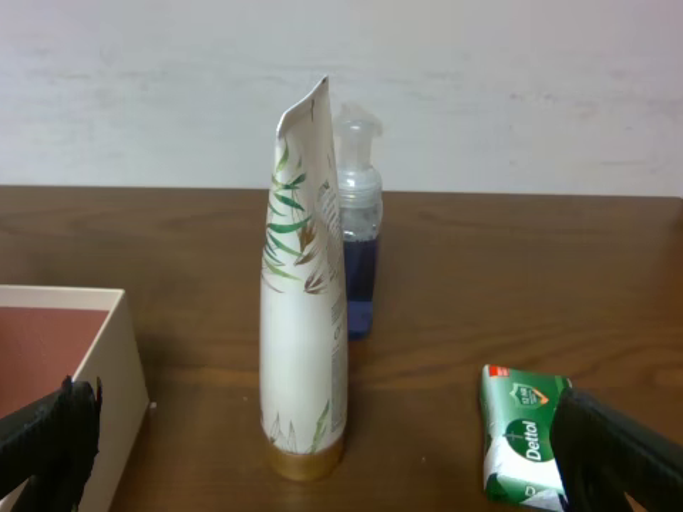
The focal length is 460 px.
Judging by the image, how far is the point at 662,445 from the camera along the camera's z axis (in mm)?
70

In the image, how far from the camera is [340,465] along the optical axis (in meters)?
0.273

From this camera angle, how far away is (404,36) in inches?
20.60

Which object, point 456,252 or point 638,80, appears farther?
point 638,80

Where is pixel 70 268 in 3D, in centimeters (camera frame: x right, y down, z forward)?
(-25.7, 1.1, 42.5)

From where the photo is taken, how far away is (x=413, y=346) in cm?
36.7

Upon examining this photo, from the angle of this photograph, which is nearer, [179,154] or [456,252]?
[456,252]

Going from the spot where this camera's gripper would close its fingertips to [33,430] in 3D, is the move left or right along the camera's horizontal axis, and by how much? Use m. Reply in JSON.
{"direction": "left", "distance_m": 0.047}

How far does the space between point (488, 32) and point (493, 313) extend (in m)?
0.330

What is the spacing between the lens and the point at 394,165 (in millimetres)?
603

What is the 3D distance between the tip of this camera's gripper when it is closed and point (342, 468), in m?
0.198

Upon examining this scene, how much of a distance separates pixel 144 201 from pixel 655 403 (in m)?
0.542

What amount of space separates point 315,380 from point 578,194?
562mm

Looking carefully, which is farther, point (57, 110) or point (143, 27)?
point (57, 110)

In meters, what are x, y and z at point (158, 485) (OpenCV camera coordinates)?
(-0.102, 0.128, 0.253)

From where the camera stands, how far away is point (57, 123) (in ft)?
1.766

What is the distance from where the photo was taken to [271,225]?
0.610 ft

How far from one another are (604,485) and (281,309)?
0.144 m

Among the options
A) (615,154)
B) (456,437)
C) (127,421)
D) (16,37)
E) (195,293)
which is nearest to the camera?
(127,421)

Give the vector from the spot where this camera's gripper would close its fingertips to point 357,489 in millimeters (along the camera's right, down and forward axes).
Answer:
(13, 98, 166)

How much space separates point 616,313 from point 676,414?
11.3cm

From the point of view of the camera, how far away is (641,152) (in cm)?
62.3

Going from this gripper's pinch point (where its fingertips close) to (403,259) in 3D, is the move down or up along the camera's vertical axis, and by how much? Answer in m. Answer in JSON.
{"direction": "up", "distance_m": 0.031}

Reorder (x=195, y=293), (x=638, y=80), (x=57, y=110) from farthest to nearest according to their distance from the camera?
(x=638, y=80) > (x=57, y=110) > (x=195, y=293)

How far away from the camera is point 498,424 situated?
0.277m

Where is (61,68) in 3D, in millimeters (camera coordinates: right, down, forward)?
(-318, -213, 507)

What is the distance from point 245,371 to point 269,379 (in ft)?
0.358
